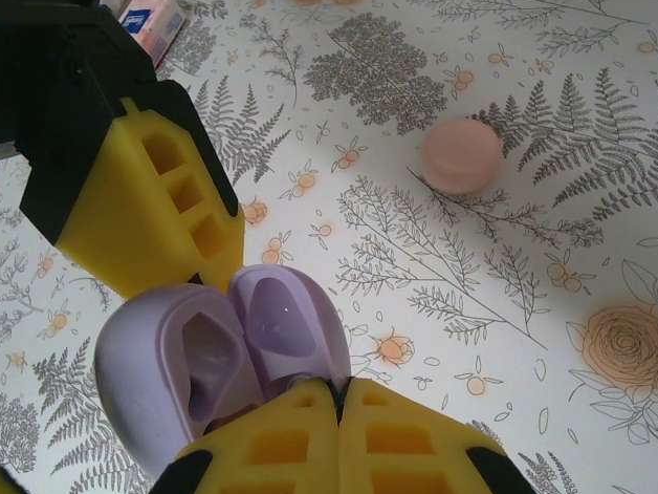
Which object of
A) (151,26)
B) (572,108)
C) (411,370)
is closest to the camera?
(411,370)

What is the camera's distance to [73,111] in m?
0.094

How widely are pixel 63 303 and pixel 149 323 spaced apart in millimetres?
313

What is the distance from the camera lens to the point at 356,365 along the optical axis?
0.240 metres

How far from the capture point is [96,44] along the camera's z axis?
0.094 m

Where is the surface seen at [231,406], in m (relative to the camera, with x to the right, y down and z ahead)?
(-0.020, 0.033, 0.084)

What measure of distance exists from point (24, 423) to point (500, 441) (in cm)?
32.5

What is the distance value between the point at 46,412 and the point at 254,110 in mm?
276

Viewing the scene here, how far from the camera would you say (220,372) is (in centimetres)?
8.5

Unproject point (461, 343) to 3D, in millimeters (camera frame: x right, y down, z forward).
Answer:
(74, 54, 227)

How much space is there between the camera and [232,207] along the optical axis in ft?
0.380

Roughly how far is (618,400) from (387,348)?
0.117 meters

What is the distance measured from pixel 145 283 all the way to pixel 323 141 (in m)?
0.223

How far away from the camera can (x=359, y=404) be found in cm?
7.9

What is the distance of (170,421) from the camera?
75 mm

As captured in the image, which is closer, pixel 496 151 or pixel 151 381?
pixel 151 381

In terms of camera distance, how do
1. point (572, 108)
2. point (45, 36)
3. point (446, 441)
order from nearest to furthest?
point (446, 441)
point (45, 36)
point (572, 108)

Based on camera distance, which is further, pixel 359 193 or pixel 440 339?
pixel 359 193

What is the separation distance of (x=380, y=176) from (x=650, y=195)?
155 millimetres

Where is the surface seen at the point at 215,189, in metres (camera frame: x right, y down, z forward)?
(-0.031, -0.016, 0.112)

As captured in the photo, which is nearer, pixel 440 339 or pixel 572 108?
pixel 440 339

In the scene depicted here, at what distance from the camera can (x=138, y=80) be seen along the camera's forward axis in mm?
100

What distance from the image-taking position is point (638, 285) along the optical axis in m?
0.210
